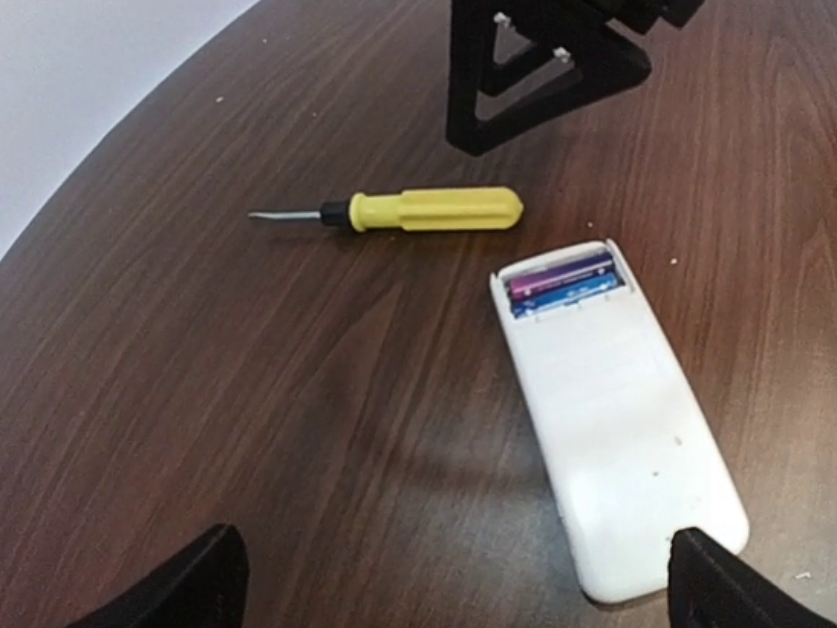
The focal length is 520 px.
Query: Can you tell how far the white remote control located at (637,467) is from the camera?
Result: 0.144 meters.
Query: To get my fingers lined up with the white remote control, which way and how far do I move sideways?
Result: Roughly 0.055 meters to the right for the white remote control.
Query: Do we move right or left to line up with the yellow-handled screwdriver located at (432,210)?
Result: I'd say left.
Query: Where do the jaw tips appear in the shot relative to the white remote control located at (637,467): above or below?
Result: The jaw tips appear below the white remote control located at (637,467) in the shot.
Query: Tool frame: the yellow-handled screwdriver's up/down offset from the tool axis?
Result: 0.026 meters up in the tool frame.
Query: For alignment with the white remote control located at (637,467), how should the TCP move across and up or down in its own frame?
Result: The alignment correction needed for the white remote control located at (637,467) in the gripper frame is 0.055 meters to the right and 0.020 meters down.
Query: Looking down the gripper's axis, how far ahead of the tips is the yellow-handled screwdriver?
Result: Roughly 0.166 meters.
